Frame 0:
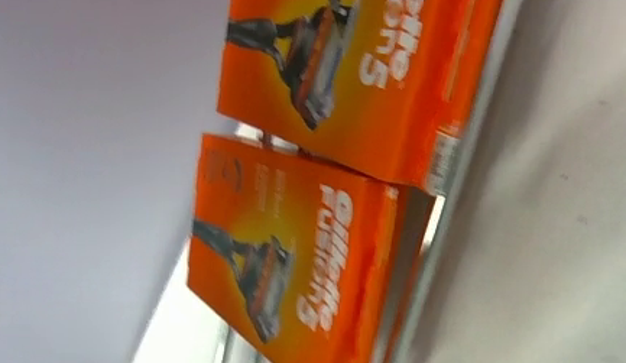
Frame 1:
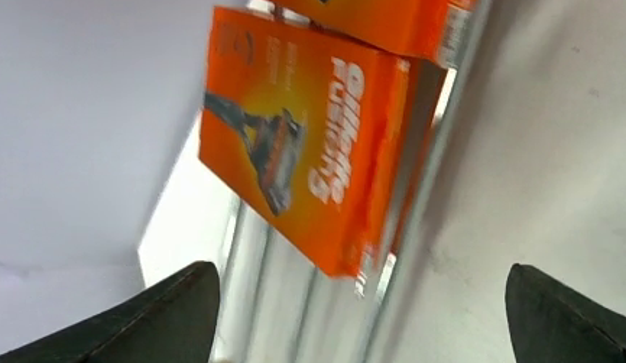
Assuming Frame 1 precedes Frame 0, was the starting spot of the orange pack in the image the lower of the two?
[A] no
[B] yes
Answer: A
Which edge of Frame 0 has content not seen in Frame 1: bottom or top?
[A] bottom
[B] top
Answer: B
